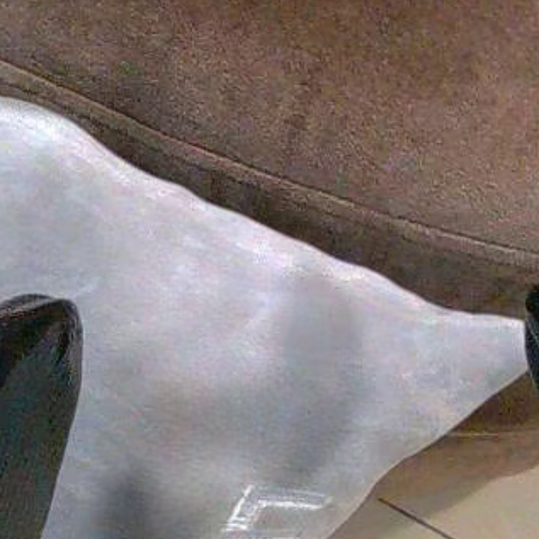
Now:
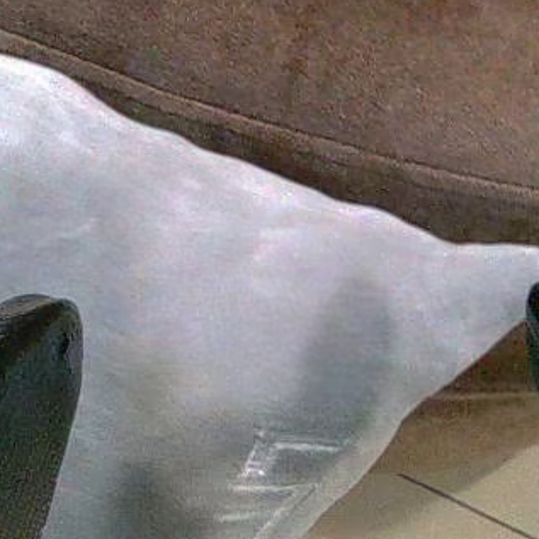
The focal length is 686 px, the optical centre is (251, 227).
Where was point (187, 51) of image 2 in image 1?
[193, 101]
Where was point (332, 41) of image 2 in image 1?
[335, 100]
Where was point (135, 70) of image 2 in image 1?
[141, 113]
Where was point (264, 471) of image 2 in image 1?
[247, 526]
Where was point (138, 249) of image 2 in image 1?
[139, 310]
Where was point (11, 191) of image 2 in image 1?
[18, 247]
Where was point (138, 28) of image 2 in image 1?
[146, 75]
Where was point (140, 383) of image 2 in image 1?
[133, 440]
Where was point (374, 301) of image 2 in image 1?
[363, 369]
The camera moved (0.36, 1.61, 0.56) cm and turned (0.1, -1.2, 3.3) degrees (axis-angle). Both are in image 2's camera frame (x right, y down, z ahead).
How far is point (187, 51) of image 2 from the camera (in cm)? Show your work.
In image 1: (193, 101)
Lens distortion: small
With the camera's turn undone = (193, 101) rotated by (-0.1, 1.2, -3.3) degrees = (200, 106)
Disparity in y = 106 - 51 = 55 px
Pixels from centre = 106 - 227 = -121 px
Depth = (focal length * move down - pixels from centre * move ahead) / disparity = (686 * 1.61 - (-121) * 0.56) / 55 = (1104.46 - (-67.76)) / 55 = 1172.22 / 55 = 21.3 cm
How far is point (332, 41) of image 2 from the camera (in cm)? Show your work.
In image 1: (335, 100)
Lens distortion: small
With the camera's turn undone = (335, 100) rotated by (-0.1, 1.2, -3.3) degrees = (342, 96)
Disparity in y = 96 - 41 = 55 px
Pixels from centre = 96 - 227 = -131 px
Depth = (focal length * move down - pixels from centre * move ahead) / disparity = (686 * 1.61 - (-131) * 0.56) / 55 = (1104.46 - (-73.36)) / 55 = 1177.82 / 55 = 21.4 cm
